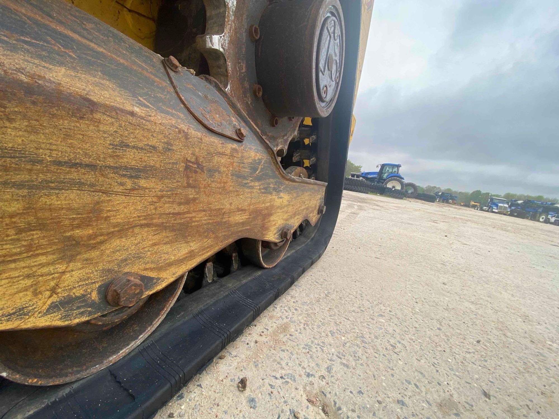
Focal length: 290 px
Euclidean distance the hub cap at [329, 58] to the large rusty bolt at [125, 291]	55.7 cm
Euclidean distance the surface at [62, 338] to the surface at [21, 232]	15.6 cm
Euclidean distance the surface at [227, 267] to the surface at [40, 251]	38.4 cm
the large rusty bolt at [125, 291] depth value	30.1 cm
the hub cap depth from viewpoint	60.0 cm
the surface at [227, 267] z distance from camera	61.4 cm
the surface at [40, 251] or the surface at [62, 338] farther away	the surface at [62, 338]
